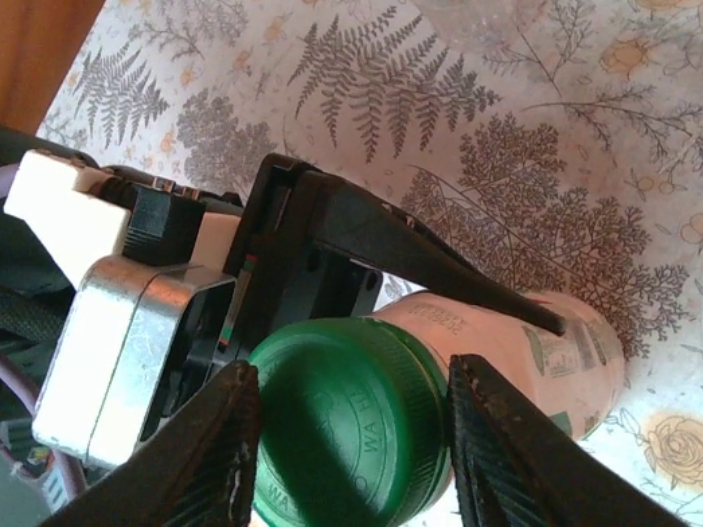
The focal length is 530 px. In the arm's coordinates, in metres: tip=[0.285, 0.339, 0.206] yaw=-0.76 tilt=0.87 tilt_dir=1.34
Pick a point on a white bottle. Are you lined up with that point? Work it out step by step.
White bottle: pixel (571, 373)
Where the gripper would land if it went straight down: (355, 384)
Gap right in the image: about 0.023 m
Gap up in the image: about -0.003 m
Image right, in the arm's axes = (cos(yaw), sin(yaw)) = (cos(-0.76), sin(-0.76)) = (0.725, -0.689)
Image up, in the arm's axes = (-sin(yaw), cos(yaw)) = (0.689, 0.725)
Move = gap right * image right + gap up * image up = 0.023 * (0.725, -0.689) + (-0.003) * (0.689, 0.725) = (0.015, -0.018) m
Goal = tip + move = (0.285, 0.339) + (0.015, -0.018) = (0.300, 0.321) m
Length of the move = sqrt(0.015^2 + (-0.018)^2) = 0.023 m
Lined up (within 0.02 m)? 0.023 >= 0.02, so no
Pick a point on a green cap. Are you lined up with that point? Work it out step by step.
Green cap: pixel (352, 445)
Where the gripper would land if it went straight down: (355, 384)
Gap right in the image: about 0.003 m
Gap up in the image: about -0.009 m
Image right, in the arm's axes = (cos(yaw), sin(yaw)) = (cos(-0.76), sin(-0.76)) = (0.725, -0.689)
Image up, in the arm's axes = (-sin(yaw), cos(yaw)) = (0.689, 0.725)
Move = gap right * image right + gap up * image up = 0.003 * (0.725, -0.689) + (-0.009) * (0.689, 0.725) = (-0.004, -0.009) m
Goal = tip + move = (0.285, 0.339) + (-0.004, -0.009) = (0.281, 0.330) m
Length of the move = sqrt((-0.004)^2 + (-0.009)^2) = 0.010 m
Lined up (within 0.02 m)? 0.010 < 0.02, so yes
